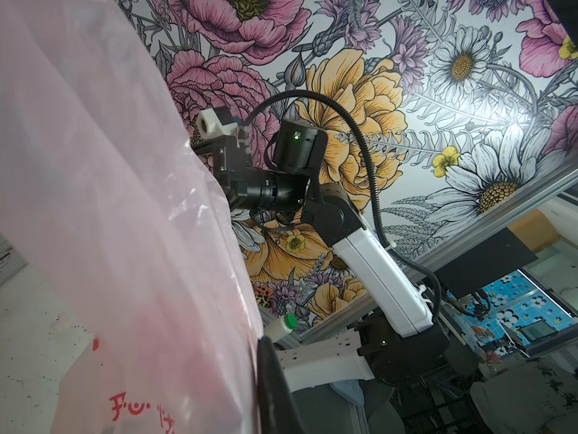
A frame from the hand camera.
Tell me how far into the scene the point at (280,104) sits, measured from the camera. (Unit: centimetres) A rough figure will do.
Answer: 61cm
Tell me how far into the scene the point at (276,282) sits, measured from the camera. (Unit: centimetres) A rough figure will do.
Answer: 85cm
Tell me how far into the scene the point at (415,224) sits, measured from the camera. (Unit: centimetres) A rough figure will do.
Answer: 76cm
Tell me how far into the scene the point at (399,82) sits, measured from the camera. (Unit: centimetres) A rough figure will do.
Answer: 60cm
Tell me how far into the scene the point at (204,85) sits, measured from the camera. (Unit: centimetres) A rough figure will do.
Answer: 59cm
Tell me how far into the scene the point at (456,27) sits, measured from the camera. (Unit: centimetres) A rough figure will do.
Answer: 56cm
